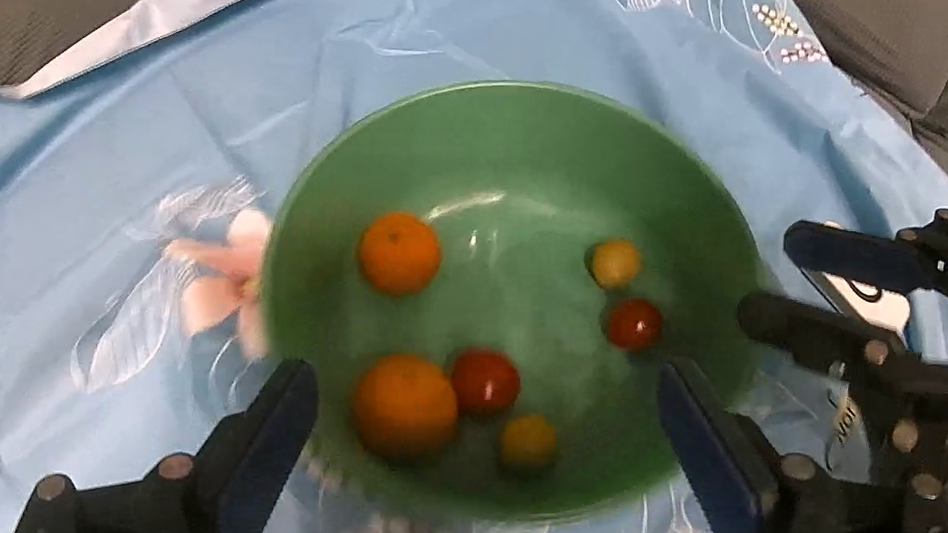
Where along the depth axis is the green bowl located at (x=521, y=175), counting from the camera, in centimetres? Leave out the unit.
27.9
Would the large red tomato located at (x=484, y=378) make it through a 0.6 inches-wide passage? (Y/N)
N.
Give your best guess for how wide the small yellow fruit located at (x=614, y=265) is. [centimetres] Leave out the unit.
2.7
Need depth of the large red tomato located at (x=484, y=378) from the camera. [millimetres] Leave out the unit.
210
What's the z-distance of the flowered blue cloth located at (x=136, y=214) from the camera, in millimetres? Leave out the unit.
274
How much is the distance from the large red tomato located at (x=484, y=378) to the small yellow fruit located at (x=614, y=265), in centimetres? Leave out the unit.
9.4
